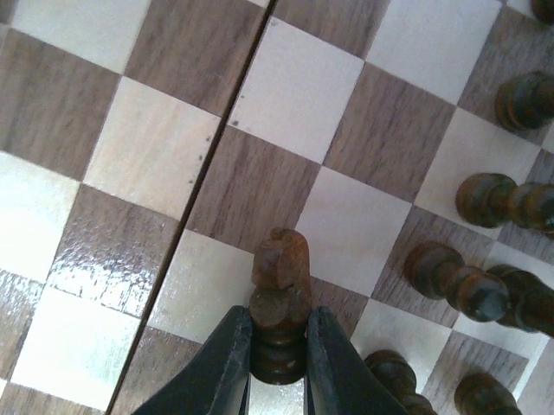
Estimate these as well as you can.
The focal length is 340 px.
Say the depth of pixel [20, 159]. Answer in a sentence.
Measured from the camera, pixel [20, 159] is 8.8cm away.

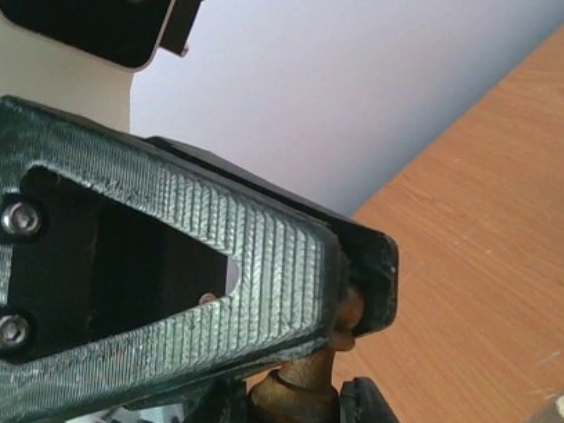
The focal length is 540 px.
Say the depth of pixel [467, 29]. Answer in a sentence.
Measured from the camera, pixel [467, 29] is 71.6cm away.

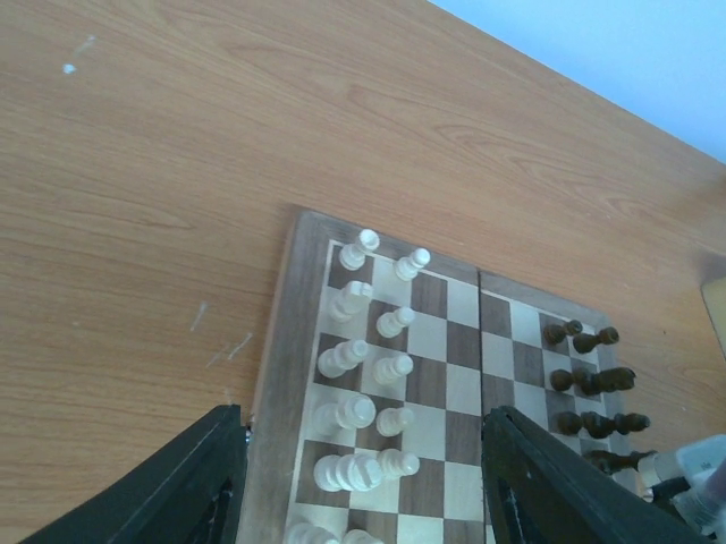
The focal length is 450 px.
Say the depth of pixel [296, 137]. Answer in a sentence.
Measured from the camera, pixel [296, 137] is 34.8cm away.

